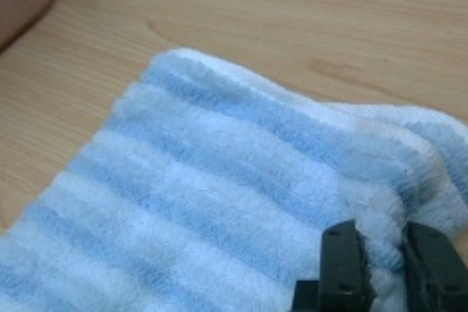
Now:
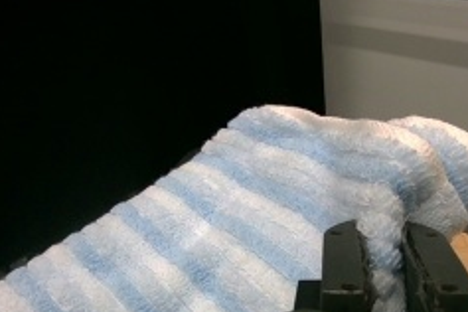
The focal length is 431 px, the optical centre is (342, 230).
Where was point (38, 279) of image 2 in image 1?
moved
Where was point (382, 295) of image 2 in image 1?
moved
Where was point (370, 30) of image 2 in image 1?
out of view
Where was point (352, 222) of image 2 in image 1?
moved
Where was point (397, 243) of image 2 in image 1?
moved
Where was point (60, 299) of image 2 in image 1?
moved
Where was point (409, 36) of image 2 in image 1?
out of view
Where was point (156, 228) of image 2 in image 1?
moved
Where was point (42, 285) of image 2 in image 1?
moved
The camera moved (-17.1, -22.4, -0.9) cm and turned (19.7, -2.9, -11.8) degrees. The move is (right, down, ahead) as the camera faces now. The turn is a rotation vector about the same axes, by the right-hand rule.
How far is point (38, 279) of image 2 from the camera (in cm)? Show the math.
Same point in image 1: it moved, so can't triangulate
Estimated depth ≈ 11.0 cm
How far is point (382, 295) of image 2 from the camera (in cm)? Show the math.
Same point in image 1: it moved, so can't triangulate
Estimated depth ≈ 9.4 cm
